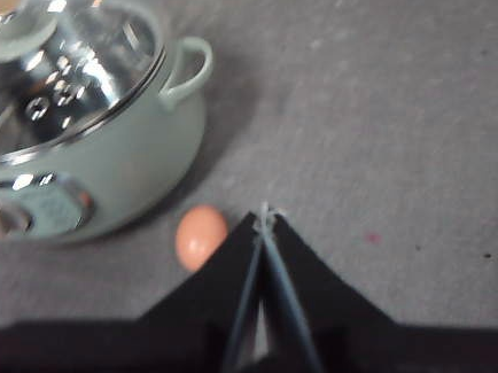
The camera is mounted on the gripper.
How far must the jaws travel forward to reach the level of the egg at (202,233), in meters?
0.24 m

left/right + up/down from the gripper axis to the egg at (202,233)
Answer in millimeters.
53 mm to the left and 163 mm down

